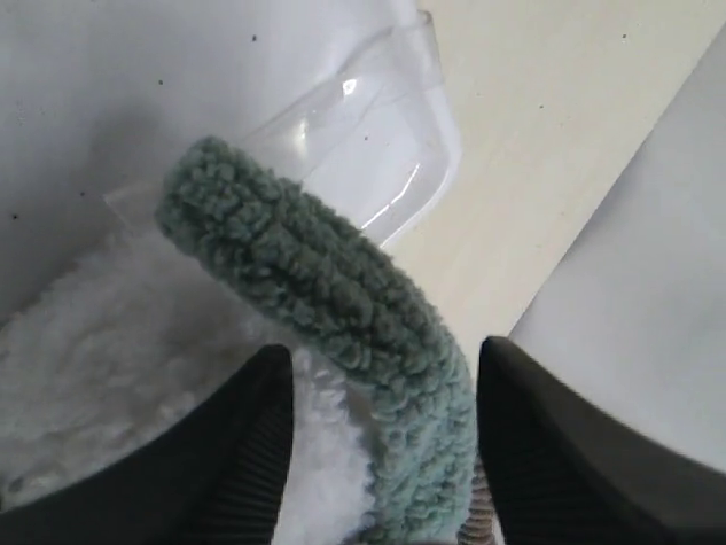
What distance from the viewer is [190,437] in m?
0.079

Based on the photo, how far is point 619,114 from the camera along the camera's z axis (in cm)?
33.9

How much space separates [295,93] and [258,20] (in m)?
0.029

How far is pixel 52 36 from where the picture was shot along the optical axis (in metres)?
0.123

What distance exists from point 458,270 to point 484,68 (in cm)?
15.7

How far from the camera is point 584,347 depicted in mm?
491

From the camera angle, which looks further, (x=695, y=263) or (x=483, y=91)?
(x=695, y=263)

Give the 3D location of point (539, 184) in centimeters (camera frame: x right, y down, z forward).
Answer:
(10.7, -5.3, 34.0)

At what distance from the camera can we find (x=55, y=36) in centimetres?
12.3

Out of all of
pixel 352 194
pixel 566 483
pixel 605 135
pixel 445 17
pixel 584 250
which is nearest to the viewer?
pixel 566 483

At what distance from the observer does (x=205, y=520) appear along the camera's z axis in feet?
0.205

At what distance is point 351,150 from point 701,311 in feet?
1.044

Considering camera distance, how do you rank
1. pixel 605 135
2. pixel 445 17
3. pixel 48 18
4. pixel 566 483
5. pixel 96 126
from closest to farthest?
pixel 566 483, pixel 48 18, pixel 96 126, pixel 445 17, pixel 605 135

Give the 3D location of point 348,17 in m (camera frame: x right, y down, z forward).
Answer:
(-0.004, -0.076, 0.167)

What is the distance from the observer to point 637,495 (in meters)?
0.061

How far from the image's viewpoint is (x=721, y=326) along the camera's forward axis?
39.5 cm

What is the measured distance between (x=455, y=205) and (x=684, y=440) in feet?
0.960

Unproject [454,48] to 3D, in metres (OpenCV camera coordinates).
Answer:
(0.034, -0.083, 0.207)

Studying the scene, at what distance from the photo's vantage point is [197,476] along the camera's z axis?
0.068 meters

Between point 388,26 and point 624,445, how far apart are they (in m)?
0.147

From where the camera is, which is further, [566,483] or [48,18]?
[48,18]

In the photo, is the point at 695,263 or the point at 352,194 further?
the point at 695,263

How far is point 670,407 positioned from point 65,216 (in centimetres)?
44.4
